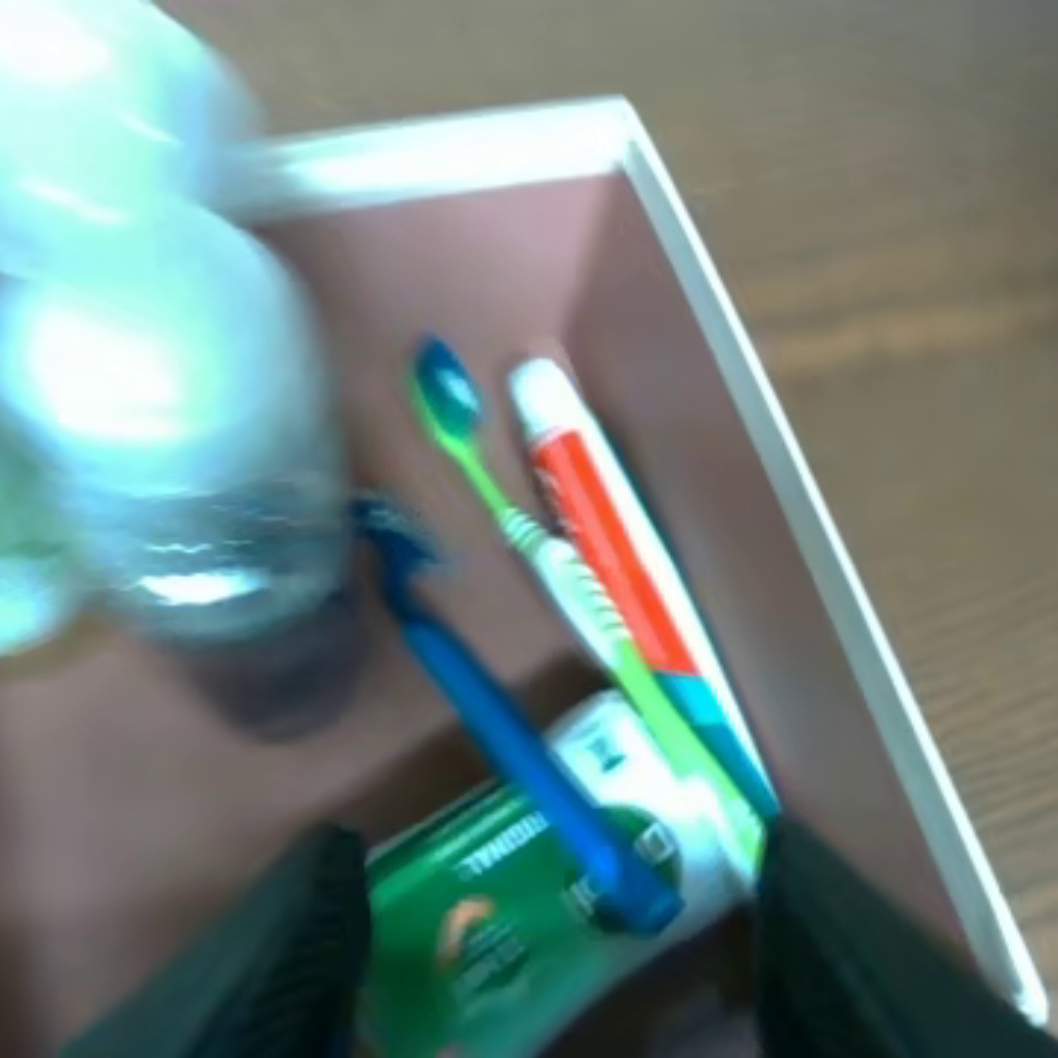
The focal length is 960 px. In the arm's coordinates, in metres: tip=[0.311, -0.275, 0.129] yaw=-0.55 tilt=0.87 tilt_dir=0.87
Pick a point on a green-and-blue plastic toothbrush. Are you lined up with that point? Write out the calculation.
Green-and-blue plastic toothbrush: pixel (448, 398)
Spot straight below the gripper: (435, 904)
Error right in the image ≈ -0.001 m
Error up in the image ≈ 0.132 m
Image right, in the arm's axes = (cos(yaw), sin(yaw)) = (cos(-0.55), sin(-0.55)) = (0.853, -0.523)
Image up, in the arm's axes = (-sin(yaw), cos(yaw)) = (0.523, 0.853)
Move = error right × image right + error up × image up = -0.001 × (0.853, -0.523) + 0.132 × (0.523, 0.853) = (0.068, 0.113) m
Target = tip + move = (0.311, -0.275) + (0.068, 0.113) = (0.379, -0.162) m
Length of the move = √(0.068² + 0.113²) = 0.132 m
Lined up (within 0.02 m)? 0.132 ≥ 0.02, so no
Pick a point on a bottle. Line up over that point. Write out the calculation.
Bottle: pixel (148, 354)
Spot straight below the gripper: (435, 904)
Error right in the image ≈ -0.049 m
Error up in the image ≈ 0.064 m
Image right, in the arm's axes = (cos(yaw), sin(yaw)) = (cos(-0.55), sin(-0.55)) = (0.853, -0.523)
Image up, in the arm's axes = (-sin(yaw), cos(yaw)) = (0.523, 0.853)
Move = error right × image right + error up × image up = -0.049 × (0.853, -0.523) + 0.064 × (0.523, 0.853) = (-0.008, 0.080) m
Target = tip + move = (0.311, -0.275) + (-0.008, 0.080) = (0.303, -0.195) m
Length of the move = √((-0.008)² + 0.080²) = 0.080 m
Lined up before the move (within 0.02 m)? 0.080 ≥ 0.02, so no
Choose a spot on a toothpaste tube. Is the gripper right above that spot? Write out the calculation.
Toothpaste tube: pixel (577, 468)
Spot straight below the gripper: (435, 904)
Error right in the image ≈ 0.033 m
Error up in the image ≈ 0.107 m
Image right, in the arm's axes = (cos(yaw), sin(yaw)) = (cos(-0.55), sin(-0.55)) = (0.853, -0.523)
Image up, in the arm's axes = (-sin(yaw), cos(yaw)) = (0.523, 0.853)
Move = error right × image right + error up × image up = 0.033 × (0.853, -0.523) + 0.107 × (0.523, 0.853) = (0.084, 0.074) m
Target = tip + move = (0.311, -0.275) + (0.084, 0.074) = (0.395, -0.201) m
Length of the move = √(0.084² + 0.074²) = 0.112 m
Lined up (within 0.02 m)? 0.112 ≥ 0.02, so no
